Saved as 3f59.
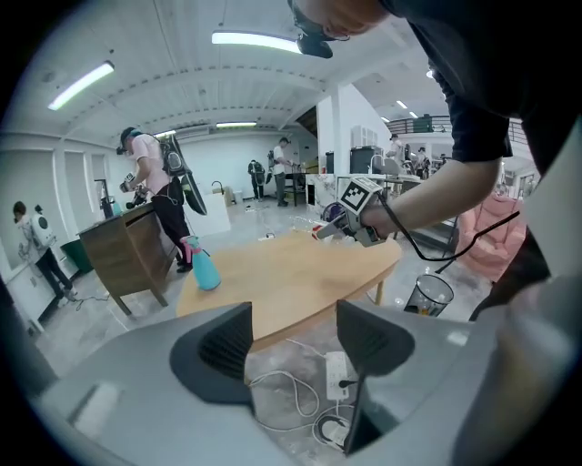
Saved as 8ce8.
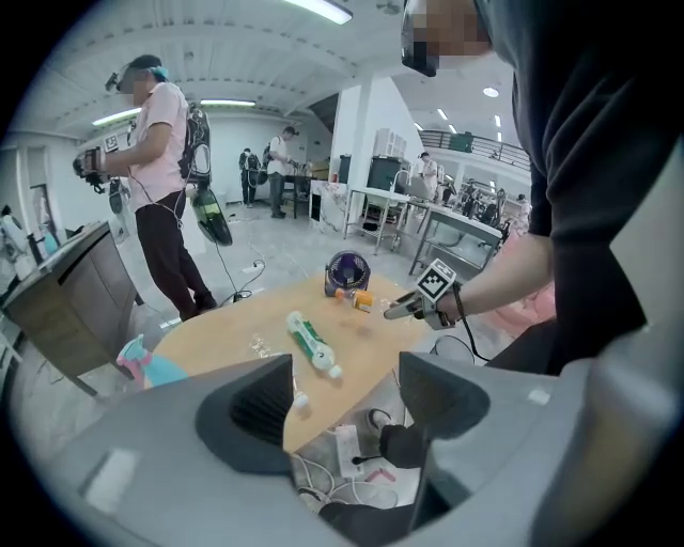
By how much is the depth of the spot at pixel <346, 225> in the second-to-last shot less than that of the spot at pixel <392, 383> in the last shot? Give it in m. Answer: 0.45 m
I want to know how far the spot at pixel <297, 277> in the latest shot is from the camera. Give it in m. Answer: roughly 1.48 m
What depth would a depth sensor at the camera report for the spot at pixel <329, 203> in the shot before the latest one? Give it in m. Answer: roughly 2.75 m
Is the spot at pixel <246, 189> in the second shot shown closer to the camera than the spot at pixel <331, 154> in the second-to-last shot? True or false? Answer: false
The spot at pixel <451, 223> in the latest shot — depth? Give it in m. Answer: roughly 1.30 m
